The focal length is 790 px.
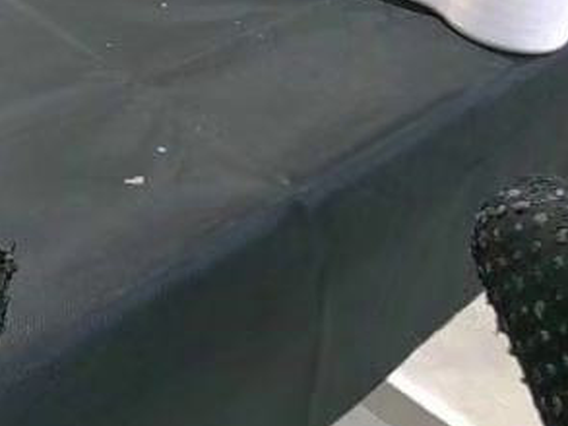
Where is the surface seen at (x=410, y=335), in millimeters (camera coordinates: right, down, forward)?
(49, 48, 324)

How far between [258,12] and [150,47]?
0.06 m

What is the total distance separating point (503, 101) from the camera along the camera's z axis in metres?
0.32

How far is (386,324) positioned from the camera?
30.7cm

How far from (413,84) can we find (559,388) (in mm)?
231

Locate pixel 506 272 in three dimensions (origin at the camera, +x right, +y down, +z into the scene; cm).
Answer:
(2.6, 0.7, 9.9)

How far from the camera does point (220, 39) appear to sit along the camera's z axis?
0.31 m

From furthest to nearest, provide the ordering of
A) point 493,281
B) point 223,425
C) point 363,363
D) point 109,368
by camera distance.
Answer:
point 363,363 → point 223,425 → point 109,368 → point 493,281

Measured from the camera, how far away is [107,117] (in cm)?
26.0

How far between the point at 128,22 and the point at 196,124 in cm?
7.0

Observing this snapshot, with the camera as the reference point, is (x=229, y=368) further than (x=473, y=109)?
No

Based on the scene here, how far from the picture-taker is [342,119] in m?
0.28

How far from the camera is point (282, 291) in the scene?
0.826 ft

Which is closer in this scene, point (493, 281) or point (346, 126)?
point (493, 281)

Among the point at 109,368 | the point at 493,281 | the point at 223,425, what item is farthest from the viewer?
the point at 223,425

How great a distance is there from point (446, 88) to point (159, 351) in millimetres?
160

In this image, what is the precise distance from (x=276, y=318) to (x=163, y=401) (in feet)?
0.15

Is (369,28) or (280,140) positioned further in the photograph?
(369,28)

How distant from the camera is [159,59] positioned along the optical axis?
0.29 m

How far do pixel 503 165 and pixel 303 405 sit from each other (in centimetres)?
13.1

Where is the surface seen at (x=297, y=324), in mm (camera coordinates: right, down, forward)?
(4, 36, 264)

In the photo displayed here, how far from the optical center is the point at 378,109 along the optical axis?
0.29m

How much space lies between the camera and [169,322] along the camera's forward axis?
0.709 feet
